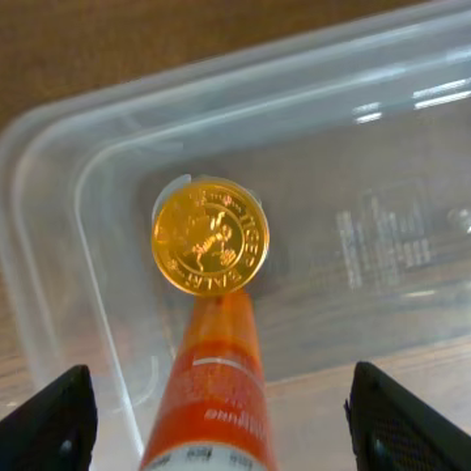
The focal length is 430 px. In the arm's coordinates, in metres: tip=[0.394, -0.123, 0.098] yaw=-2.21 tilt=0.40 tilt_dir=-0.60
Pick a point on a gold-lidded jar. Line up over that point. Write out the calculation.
Gold-lidded jar: at (208, 224)
Spot straight below the gripper: (227, 296)
Error right in the picture: about -0.006 m
Error up in the picture: about 0.035 m
Picture right, in the arm's axes = (cos(yaw), sin(yaw)) = (cos(-2.21), sin(-2.21)) = (-0.597, -0.803)
Picture up, in the arm's axes = (-sin(yaw), cos(yaw)) = (0.803, -0.597)
Move = error right * picture right + error up * picture up = -0.006 * (-0.597, -0.803) + 0.035 * (0.803, -0.597) = (0.032, -0.016) m
Target = tip + move = (0.394, -0.123) + (0.032, -0.016) = (0.426, -0.139) m
Length of the move = sqrt(0.032^2 + (-0.016)^2) = 0.036 m
Lined up to begin with (within 0.02 m)? 0.036 >= 0.02, so no
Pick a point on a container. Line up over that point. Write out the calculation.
Container: at (424, 130)
Spot straight below the gripper: (227, 296)
Error right in the picture: about 0.089 m
Error up in the picture: about 0.078 m
Picture right, in the arm's axes = (cos(yaw), sin(yaw)) = (cos(-2.21), sin(-2.21)) = (-0.597, -0.803)
Picture up, in the arm's axes = (-sin(yaw), cos(yaw)) = (0.803, -0.597)
Move = error right * picture right + error up * picture up = 0.089 * (-0.597, -0.803) + 0.078 * (0.803, -0.597) = (0.010, -0.118) m
Target = tip + move = (0.394, -0.123) + (0.010, -0.118) = (0.404, -0.241) m
Length of the move = sqrt(0.010^2 + (-0.118)^2) = 0.118 m
Lined up to begin with (within 0.02 m)? 0.118 >= 0.02, so no
